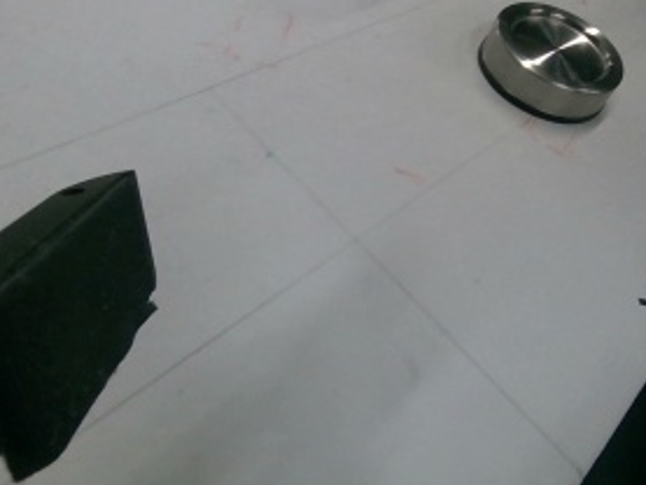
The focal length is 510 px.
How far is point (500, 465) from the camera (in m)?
0.155
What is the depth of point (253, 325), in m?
0.161
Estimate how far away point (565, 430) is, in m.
0.167
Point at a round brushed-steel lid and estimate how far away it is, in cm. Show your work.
Location: (551, 59)
Edge pixels: (493, 27), (607, 98)
Size in pixels = √((607 - 493)² + (98 - 27)²) = 134 px
Physical size ≈ 6.8 cm
Depth = focal length × physical size / size in pixels = 510 × 6.8 / 134 = 25.9 cm
